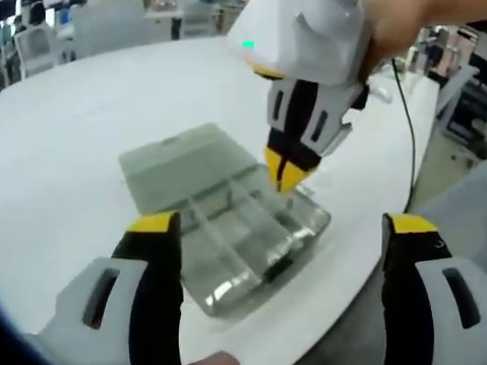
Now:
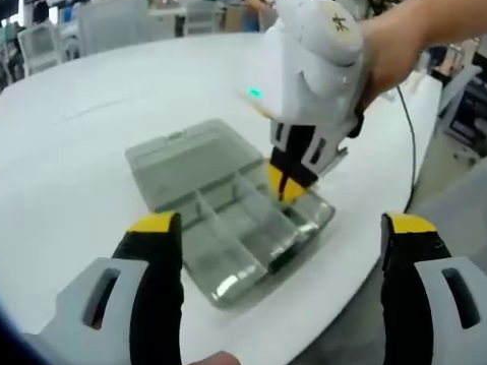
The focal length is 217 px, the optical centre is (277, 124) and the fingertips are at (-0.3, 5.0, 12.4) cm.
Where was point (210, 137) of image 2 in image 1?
[205, 142]
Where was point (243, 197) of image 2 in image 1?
[237, 204]
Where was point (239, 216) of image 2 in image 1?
[232, 222]
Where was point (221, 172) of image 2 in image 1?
[214, 178]
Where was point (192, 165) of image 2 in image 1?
[186, 171]
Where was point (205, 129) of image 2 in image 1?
[200, 134]
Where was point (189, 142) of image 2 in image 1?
[183, 148]
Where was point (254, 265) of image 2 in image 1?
[248, 273]
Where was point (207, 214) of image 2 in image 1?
[201, 221]
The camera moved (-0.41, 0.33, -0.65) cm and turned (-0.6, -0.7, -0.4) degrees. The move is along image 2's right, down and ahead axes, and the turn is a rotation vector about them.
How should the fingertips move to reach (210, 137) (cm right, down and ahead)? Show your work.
In image 1: (205, 142)
Lens distortion: small
Corrected for the turn = (205, 142) rotated by (0.6, 0.7, 0.4) degrees = (208, 139)
Parallax in x = 208 - 210 = -2 px, too small to triangulate
Depth ≈ 33.8 cm
Right of the camera ≈ -10.8 cm
Down from the camera ≈ 2.2 cm
From the fingertips = (right, down, depth) - fingertips = (-10.8, 2.2, 33.8) - (-0.3, 5.0, 12.4) = (-10.5, -2.8, 21.4) cm
Would closing now pinch that exact spot? no
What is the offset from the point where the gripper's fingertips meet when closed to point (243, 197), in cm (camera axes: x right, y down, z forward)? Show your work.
In image 1: (237, 204)
Lens distortion: small
Corrected for the turn = (237, 204) rotated by (0.6, 0.7, 0.4) degrees = (239, 201)
Parallax in x = 239 - 243 = -4 px, too small to triangulate
Depth ≈ 25.4 cm
Right of the camera ≈ -4.3 cm
Down from the camera ≈ 9.1 cm
From the fingertips = (right, down, depth) - fingertips = (-4.3, 9.1, 25.4) - (-0.3, 5.0, 12.4) = (-4.0, 4.1, 13.0) cm
Would closing now pinch that exact spot? no
